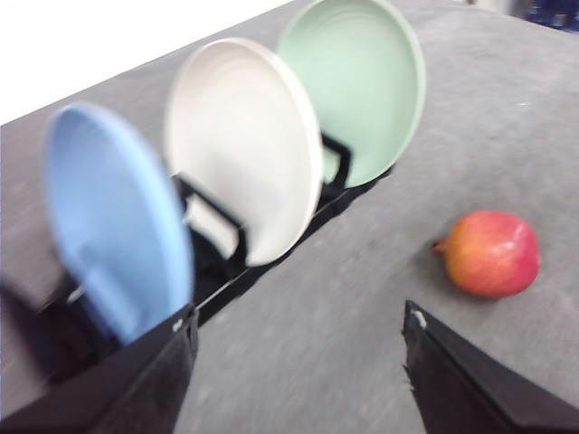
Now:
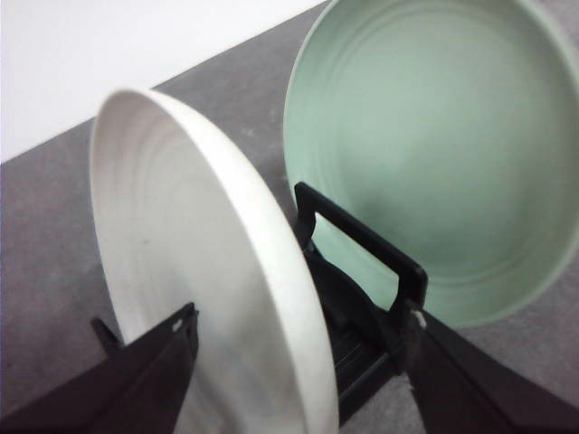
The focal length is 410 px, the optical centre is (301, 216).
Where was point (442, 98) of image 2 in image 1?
[359, 65]
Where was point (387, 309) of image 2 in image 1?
[332, 182]
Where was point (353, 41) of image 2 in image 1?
[312, 33]
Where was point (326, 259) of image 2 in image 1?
hidden
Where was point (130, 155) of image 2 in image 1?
[198, 84]
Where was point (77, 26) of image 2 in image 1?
[98, 13]
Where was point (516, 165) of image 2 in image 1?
[393, 97]
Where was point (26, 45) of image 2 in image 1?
[61, 23]
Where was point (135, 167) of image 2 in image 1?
[199, 92]
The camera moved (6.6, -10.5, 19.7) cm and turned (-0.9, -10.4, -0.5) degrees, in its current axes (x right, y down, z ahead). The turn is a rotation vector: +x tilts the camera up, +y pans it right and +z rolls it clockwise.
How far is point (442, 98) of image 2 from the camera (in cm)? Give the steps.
In image 1: (359, 65)
Lens distortion: small
With the camera's turn undone = (359, 65) rotated by (0.9, 10.4, 0.5) degrees = (440, 52)
Disparity in y = 52 - 98 = -46 px
Pixels from centre = 52 - 216 = -164 px
Depth = (focal length * move down - pixels from centre * move ahead) / disparity = (410 * (-10.5) - (-164) * 19.7) / (-46) = (-4305 - (-3230.8)) / (-46) = -1074.2 / (-46) = 23.4 cm
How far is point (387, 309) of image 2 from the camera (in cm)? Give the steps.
In image 1: (332, 182)
Lens distortion: small
With the camera's turn undone = (332, 182) rotated by (0.9, 10.4, 0.5) degrees = (409, 175)
Disparity in y = 175 - 309 = -134 px
Pixels from centre = 175 - 216 = -41 px
Depth = (focal length * move down - pixels from centre * move ahead) / disparity = (410 * (-10.5) - (-41) * 19.7) / (-134) = (-4305 - (-807.7)) / (-134) = -3497.3 / (-134) = 26.1 cm
